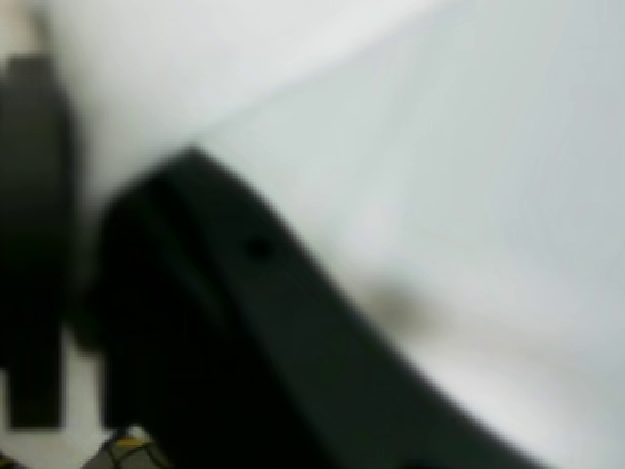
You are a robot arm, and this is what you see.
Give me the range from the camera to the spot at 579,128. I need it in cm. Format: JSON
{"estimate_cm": 15.5}

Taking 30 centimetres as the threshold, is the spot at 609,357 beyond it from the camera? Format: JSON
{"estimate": false}

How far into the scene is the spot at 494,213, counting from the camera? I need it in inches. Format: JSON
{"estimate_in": 6.4}

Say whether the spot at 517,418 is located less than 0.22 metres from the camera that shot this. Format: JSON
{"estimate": true}

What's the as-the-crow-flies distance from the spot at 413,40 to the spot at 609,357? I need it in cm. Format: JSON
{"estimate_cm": 6.2}

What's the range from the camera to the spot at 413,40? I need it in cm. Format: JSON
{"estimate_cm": 15.6}

